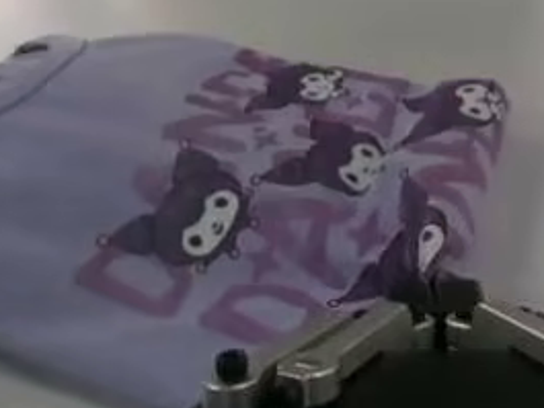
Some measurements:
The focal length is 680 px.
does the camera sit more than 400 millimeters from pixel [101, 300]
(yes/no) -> no
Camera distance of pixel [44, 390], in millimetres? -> 255 millimeters
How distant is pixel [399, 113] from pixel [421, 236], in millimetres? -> 78 millimeters
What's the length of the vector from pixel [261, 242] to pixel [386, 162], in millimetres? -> 61 millimeters
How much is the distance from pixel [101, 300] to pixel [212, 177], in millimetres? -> 65 millimeters
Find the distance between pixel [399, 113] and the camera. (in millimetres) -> 306 millimeters
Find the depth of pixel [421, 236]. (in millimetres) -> 250 millimeters
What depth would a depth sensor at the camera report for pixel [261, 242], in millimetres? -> 268 millimeters
